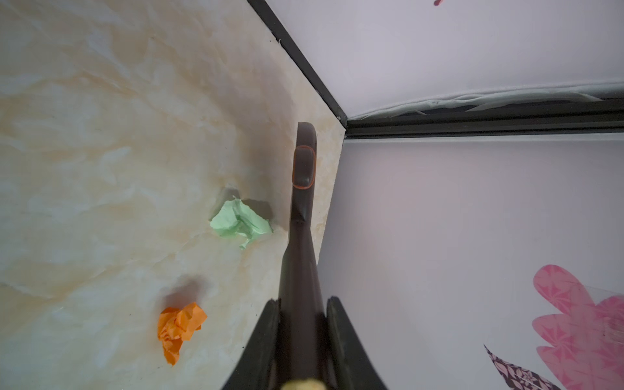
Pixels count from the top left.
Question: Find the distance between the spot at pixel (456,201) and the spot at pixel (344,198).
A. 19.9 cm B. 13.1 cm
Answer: A

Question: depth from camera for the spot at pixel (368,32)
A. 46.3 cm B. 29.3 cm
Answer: B

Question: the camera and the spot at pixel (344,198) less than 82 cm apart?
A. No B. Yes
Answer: B

